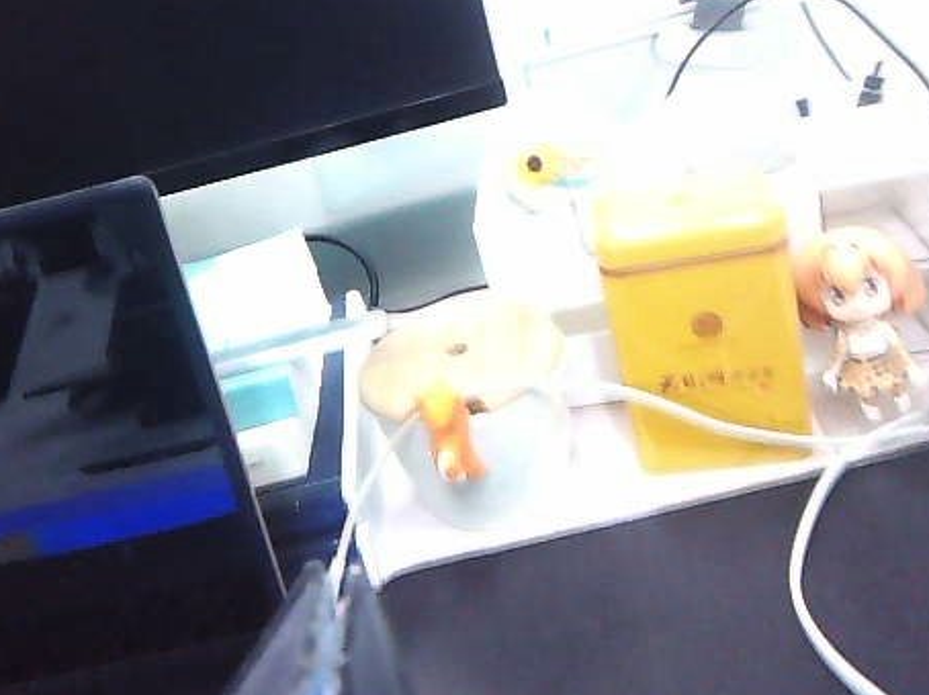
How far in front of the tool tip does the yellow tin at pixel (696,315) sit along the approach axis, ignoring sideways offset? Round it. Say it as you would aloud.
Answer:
Twenty-eight centimetres
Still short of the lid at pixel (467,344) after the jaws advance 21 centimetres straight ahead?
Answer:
Yes
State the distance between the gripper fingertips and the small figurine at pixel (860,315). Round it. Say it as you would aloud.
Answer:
Forty-one centimetres
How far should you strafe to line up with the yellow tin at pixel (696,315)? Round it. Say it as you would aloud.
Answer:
Right by thirteen centimetres
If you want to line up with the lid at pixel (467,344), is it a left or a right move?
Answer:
Right
